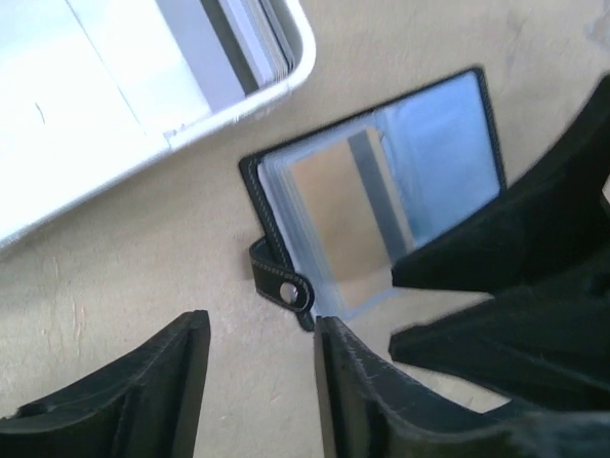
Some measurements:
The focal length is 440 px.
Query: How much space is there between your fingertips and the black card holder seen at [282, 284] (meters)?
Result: 0.060 m
